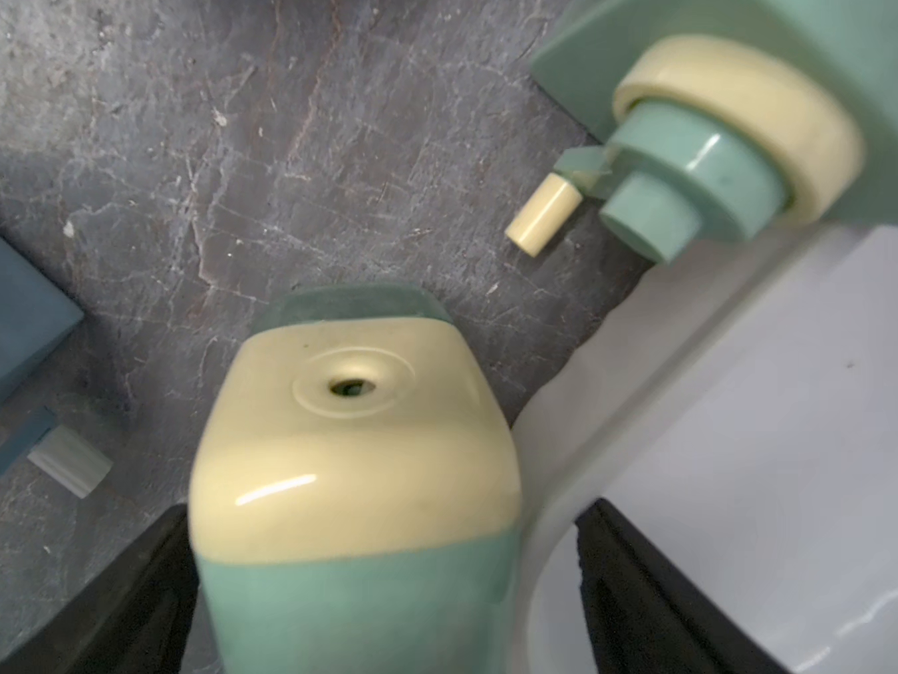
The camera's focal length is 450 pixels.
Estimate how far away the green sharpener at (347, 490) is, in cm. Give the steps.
Physical span ~ 5.6 cm
Edge pixels: (189, 490), (521, 490)
Span in the image = 521 - 189 = 332 px
Distance from the camera = focal length * physical span / span in the image = 450 * 5.6 / 332 = 7.6 cm
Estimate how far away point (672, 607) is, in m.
0.07
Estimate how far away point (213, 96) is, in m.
0.12
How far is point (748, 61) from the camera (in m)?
0.06
